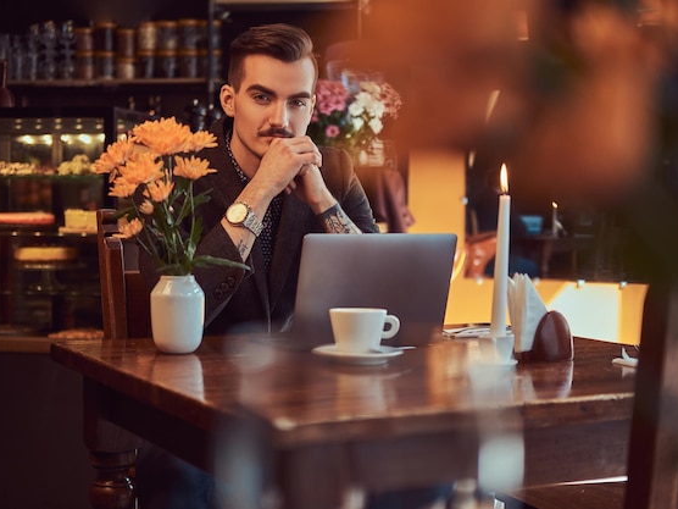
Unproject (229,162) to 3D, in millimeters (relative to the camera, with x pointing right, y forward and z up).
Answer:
(-246, 2313, 206)

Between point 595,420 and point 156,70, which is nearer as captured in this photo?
point 595,420

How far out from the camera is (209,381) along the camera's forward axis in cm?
131

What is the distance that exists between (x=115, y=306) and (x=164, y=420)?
29.1 inches

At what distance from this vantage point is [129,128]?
3883 mm

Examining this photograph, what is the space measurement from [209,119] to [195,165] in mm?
2250

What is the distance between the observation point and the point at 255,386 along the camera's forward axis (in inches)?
50.1

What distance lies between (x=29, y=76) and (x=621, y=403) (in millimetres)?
4021

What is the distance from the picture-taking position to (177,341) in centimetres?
160

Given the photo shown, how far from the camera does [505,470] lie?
1.16 metres

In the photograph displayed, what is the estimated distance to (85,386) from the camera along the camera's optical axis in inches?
62.7

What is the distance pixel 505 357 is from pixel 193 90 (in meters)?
3.91

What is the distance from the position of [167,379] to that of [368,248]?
0.43 meters

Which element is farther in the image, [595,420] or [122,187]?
[122,187]

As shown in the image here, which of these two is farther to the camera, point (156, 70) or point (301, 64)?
point (156, 70)

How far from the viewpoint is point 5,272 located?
396cm

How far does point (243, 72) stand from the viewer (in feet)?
7.79

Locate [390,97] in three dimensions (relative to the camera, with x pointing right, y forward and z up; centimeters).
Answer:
(1, 26, 4)

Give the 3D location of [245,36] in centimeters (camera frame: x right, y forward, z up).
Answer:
(-22, 240, 51)

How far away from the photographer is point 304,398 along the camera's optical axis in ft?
3.75

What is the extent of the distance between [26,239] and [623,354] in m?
2.81

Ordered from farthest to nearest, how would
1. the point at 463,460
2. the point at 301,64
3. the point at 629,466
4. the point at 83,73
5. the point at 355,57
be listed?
the point at 83,73
the point at 301,64
the point at 463,460
the point at 629,466
the point at 355,57

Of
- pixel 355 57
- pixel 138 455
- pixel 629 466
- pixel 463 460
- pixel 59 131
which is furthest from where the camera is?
pixel 59 131
